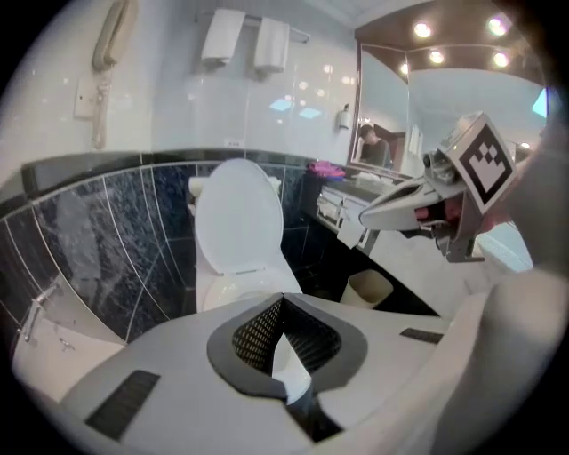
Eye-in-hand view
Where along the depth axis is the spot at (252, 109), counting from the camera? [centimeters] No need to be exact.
around 52 cm
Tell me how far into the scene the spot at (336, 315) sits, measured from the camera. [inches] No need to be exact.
around 3 in
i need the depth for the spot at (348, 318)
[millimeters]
around 64 mm
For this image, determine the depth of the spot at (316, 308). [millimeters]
around 79 mm
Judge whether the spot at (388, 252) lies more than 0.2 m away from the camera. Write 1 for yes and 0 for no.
1
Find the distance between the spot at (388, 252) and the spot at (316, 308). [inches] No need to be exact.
around 17 in
